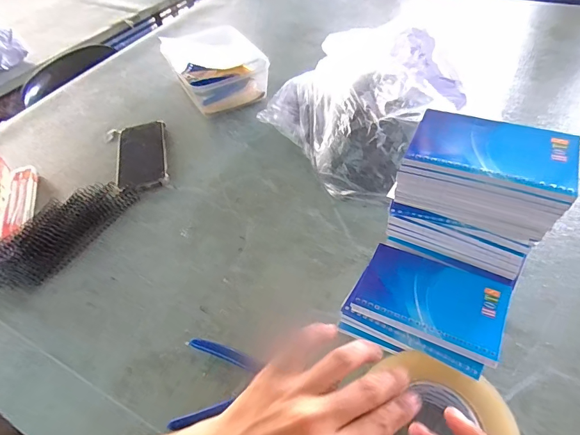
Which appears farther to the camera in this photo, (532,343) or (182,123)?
(182,123)

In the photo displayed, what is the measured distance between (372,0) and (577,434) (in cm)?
112.5

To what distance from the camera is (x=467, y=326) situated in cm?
34.9

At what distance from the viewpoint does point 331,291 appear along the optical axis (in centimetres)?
46.1

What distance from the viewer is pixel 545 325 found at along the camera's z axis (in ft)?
1.345

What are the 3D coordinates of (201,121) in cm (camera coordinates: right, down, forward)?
(-17.1, -18.6, 75.0)

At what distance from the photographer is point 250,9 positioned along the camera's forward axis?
1130 mm

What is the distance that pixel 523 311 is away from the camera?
42.3cm

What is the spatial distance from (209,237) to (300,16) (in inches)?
31.09

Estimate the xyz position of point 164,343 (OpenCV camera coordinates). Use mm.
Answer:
(-144, 145, 446)

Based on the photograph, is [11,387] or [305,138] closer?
[11,387]

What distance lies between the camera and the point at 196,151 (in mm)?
688

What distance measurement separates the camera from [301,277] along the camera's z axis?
18.77 inches

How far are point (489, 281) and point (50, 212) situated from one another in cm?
59.8

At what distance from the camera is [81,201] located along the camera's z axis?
58.8 centimetres

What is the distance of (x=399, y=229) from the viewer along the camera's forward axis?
42.3 centimetres

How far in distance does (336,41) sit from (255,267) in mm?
383

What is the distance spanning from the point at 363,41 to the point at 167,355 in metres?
0.539

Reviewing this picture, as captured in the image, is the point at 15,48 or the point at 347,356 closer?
the point at 347,356

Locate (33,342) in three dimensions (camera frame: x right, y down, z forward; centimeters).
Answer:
(-30.4, 14.8, 46.0)

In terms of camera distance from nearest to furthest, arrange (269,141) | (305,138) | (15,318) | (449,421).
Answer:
(449,421)
(15,318)
(305,138)
(269,141)

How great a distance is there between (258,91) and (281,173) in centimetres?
23.6

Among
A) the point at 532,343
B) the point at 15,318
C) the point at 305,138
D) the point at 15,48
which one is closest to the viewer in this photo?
the point at 532,343
